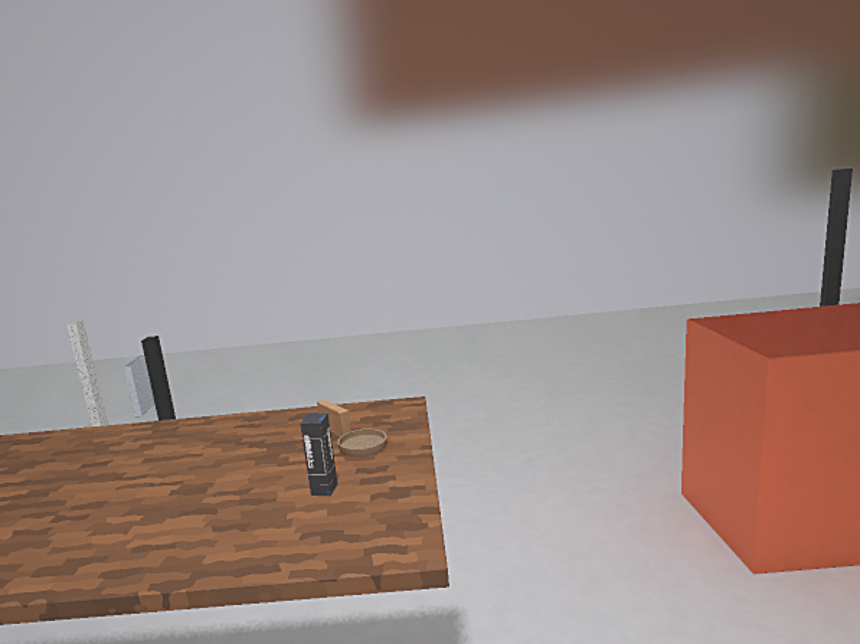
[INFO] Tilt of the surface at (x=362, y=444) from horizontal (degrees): 6
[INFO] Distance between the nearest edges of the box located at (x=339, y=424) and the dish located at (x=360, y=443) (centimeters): 1.0
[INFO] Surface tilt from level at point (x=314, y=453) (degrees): 90
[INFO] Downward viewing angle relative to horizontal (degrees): 14
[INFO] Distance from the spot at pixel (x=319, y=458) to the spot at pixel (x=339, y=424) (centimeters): 22.7
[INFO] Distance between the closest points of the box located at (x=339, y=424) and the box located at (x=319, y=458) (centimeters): 17.7
